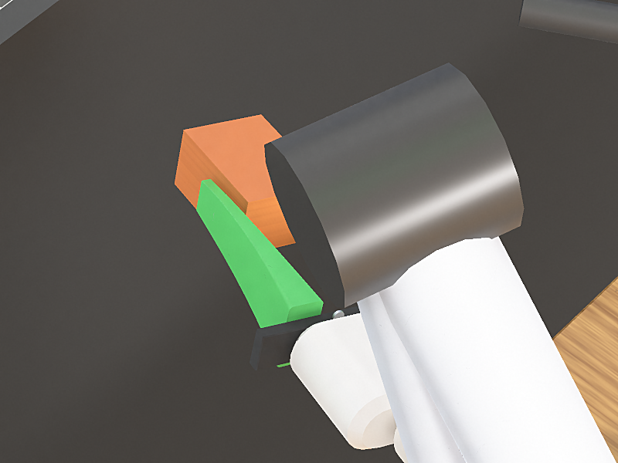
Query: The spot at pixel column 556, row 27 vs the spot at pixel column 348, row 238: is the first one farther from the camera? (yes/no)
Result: yes
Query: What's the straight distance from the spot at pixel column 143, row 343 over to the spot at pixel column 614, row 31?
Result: ~39.3 centimeters
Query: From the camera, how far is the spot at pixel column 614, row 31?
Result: ~108.2 centimeters
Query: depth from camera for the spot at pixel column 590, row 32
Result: ~108.5 centimeters
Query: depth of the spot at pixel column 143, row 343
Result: ~128.6 centimeters
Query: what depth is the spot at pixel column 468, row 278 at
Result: ~60.4 centimeters
